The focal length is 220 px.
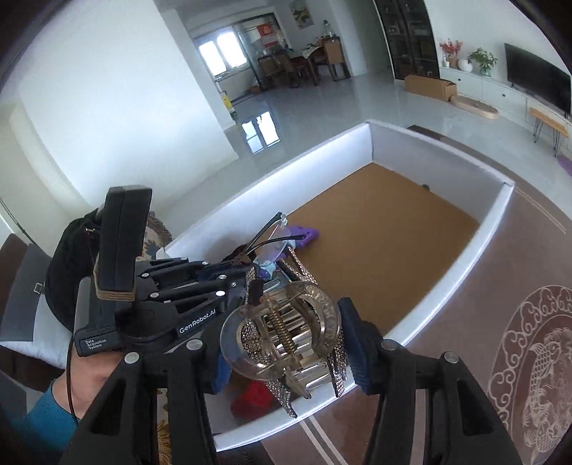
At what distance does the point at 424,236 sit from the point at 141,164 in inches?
74.22

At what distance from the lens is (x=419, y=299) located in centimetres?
22.8

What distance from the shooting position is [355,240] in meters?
0.314

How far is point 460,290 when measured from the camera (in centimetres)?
21.2

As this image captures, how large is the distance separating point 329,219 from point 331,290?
0.425 ft

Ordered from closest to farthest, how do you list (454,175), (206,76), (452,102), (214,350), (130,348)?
1. (214,350)
2. (130,348)
3. (454,175)
4. (452,102)
5. (206,76)

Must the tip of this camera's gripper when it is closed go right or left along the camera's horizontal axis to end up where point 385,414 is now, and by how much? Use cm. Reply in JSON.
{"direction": "right", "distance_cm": 2.6}

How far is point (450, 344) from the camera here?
181mm

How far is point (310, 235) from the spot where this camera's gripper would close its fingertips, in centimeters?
21.4

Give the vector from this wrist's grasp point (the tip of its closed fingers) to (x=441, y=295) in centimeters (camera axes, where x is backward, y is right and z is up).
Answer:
(-5.5, 15.5, -1.3)

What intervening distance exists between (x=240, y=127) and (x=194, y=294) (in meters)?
2.982

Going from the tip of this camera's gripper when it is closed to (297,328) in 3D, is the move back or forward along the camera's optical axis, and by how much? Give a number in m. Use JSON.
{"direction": "back", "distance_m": 0.036}

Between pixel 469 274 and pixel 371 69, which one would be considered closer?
pixel 469 274

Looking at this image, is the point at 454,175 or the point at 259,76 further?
the point at 259,76

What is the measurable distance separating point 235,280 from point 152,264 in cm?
9.6

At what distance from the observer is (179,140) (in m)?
1.462

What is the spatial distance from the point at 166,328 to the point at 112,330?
39 mm

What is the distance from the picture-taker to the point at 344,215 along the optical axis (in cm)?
35.1

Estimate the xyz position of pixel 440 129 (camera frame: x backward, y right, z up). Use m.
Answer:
(-1.310, 1.244, 0.964)

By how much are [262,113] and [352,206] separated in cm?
305.2

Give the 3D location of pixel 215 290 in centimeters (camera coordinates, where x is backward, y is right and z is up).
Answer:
(-17.3, -6.1, -3.7)

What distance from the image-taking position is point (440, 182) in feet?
0.967

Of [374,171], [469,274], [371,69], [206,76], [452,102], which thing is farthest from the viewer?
[371,69]

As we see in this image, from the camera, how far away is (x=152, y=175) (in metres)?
1.502

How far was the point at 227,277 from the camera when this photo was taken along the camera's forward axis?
188 millimetres

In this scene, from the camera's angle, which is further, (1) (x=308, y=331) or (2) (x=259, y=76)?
(2) (x=259, y=76)

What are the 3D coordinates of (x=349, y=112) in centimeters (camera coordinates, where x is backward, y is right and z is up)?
(-191.8, 62.0, 138.6)
